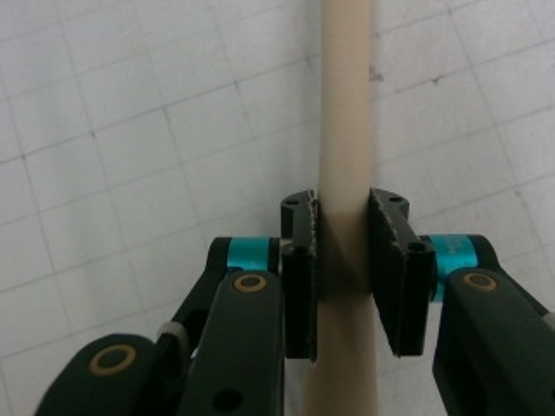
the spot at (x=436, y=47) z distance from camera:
113 millimetres
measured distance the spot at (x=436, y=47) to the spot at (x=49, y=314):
145 millimetres
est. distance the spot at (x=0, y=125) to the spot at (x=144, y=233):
59 millimetres
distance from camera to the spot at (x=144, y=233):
118 millimetres
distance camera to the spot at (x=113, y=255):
119 millimetres
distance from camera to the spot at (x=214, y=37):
121 millimetres
